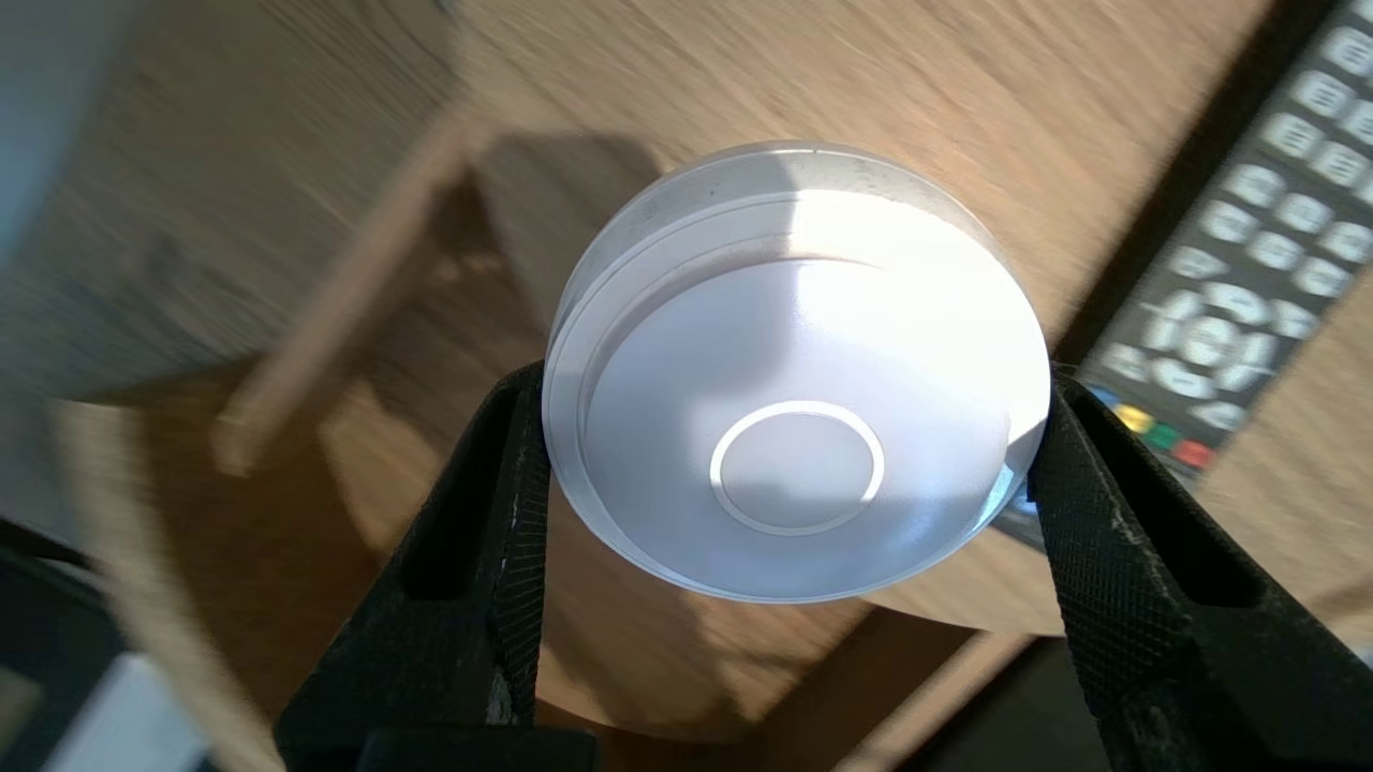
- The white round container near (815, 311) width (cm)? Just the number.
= 6.9
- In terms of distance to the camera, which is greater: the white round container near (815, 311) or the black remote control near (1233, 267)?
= black remote control
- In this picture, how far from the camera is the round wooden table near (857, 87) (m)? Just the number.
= 0.185
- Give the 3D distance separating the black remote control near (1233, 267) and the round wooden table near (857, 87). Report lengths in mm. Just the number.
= 106
